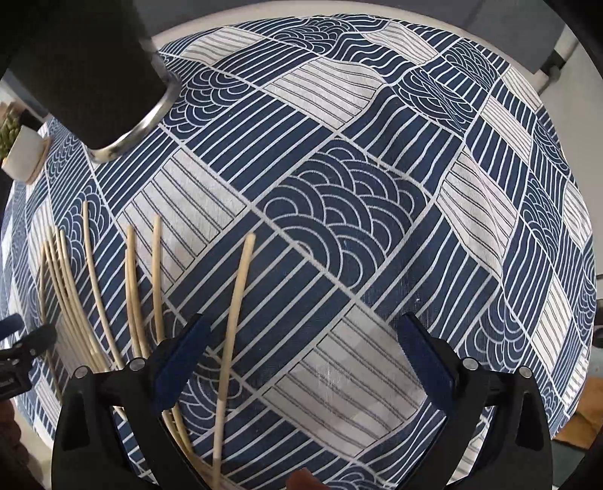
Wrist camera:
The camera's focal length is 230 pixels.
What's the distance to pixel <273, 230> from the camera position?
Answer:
Somewhere near 12.3 cm.
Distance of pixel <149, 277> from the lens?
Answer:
Depth: 11.9 cm.
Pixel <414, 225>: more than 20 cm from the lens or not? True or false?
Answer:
False
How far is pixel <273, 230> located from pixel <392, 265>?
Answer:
Roughly 6.6 cm.
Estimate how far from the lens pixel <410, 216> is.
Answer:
About 12.3 cm.
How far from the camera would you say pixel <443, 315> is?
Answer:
It's 11.1 cm away.
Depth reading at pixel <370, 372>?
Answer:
It's about 10.6 cm away.
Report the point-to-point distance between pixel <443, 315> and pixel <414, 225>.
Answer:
Around 5.5 cm, point to point.
